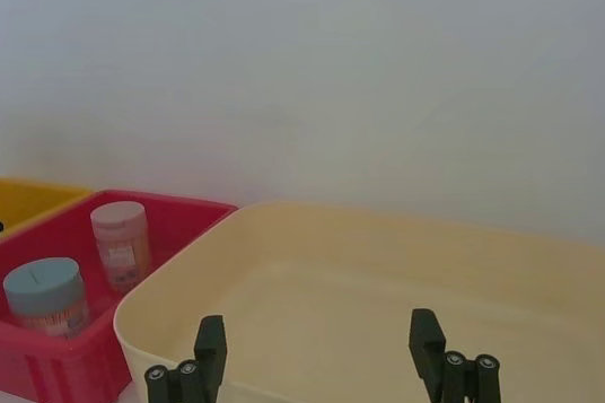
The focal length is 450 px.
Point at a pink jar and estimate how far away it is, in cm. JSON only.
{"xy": [119, 221], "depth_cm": 40.2}
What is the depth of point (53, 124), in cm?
51.4
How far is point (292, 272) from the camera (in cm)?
46.5
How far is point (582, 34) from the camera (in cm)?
33.9
